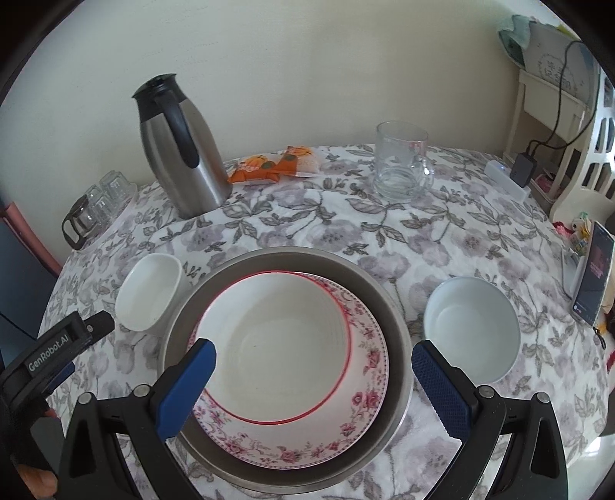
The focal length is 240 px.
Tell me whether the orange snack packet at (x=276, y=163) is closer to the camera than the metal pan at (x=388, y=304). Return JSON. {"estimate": false}
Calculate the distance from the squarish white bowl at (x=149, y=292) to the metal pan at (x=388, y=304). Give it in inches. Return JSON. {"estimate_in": 12.5}
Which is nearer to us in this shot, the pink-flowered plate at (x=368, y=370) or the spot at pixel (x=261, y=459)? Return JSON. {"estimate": "spot at pixel (x=261, y=459)"}
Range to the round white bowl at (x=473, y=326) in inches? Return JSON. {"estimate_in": 8.0}
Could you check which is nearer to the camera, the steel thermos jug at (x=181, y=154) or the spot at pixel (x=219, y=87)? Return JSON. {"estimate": "steel thermos jug at (x=181, y=154)"}
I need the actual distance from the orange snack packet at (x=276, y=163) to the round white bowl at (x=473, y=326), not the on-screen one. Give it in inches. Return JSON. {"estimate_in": 16.0}
